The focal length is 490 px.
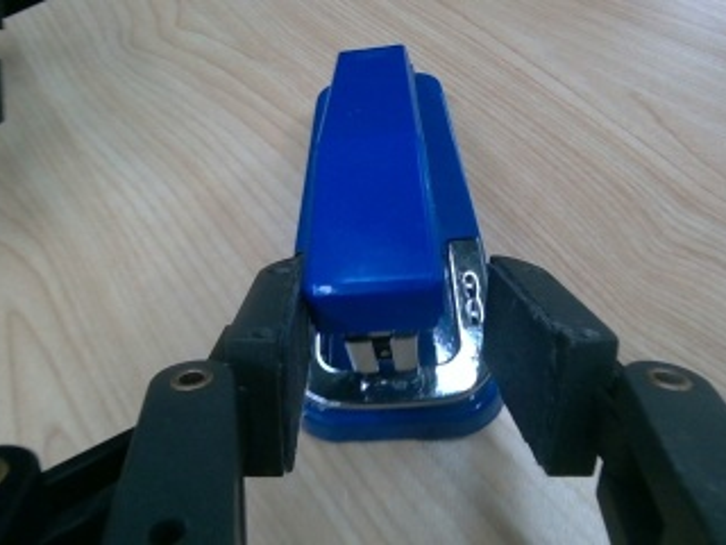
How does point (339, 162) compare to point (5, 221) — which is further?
point (5, 221)

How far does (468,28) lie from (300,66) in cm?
7.7

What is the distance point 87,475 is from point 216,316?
9.4 centimetres

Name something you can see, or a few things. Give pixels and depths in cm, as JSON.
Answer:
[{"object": "stapler", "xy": [386, 214], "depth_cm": 8.3}]

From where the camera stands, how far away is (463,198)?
0.484 feet

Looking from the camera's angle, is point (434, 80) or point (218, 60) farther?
point (218, 60)

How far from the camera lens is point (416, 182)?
0.286 ft

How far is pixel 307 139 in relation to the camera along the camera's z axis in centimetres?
19.3

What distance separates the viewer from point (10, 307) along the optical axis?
16.6 cm

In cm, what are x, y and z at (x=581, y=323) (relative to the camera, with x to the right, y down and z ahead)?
(3.2, 0.7, 7.2)

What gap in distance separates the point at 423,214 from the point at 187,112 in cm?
16.7

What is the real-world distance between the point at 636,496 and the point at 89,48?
296 millimetres

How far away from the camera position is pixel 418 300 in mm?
75

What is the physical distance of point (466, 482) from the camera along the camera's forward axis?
0.391 feet

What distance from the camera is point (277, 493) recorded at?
0.123 metres

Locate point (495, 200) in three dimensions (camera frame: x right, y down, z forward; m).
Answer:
(0.044, -0.024, 0.165)

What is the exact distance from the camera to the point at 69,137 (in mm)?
213

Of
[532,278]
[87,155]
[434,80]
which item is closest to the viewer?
[532,278]
